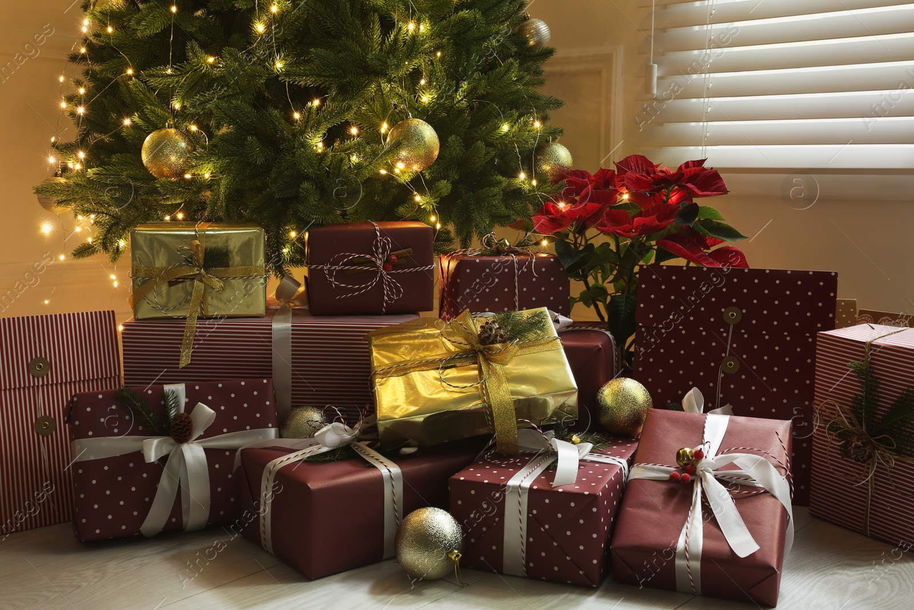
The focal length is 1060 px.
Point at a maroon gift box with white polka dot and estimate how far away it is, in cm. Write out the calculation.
Pixel: (737, 344)
Opposite edges: (640, 287), (813, 388)
Span in pixels = √((813 − 640)² + (388 − 287)²) = 200 px
True span ≈ 22.9 cm
Distance from the camera = focal length × true span / span in pixels = 1060 × 22.9 / 200 = 121.4 cm
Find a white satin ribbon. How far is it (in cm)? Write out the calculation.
Pixel: (176, 463)
Opposite edges: (76, 460), (275, 436)
Span in pixels = √((275 − 76)² + (460 − 436)²) = 200 px
True span ≈ 21.3 cm
Distance from the camera = focal length × true span / span in pixels = 1060 × 21.3 / 200 = 112.9 cm
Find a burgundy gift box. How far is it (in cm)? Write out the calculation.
Pixel: (255, 353)
Opposite edges: (123, 347), (368, 361)
Span in pixels = √((368 − 123)² + (361 − 347)²) = 245 px
True span ≈ 28.7 cm
Distance from the camera = focal length × true span / span in pixels = 1060 × 28.7 / 245 = 124.2 cm
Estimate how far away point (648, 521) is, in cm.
102.6
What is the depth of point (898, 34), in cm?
137.7
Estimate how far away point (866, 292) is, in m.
1.44
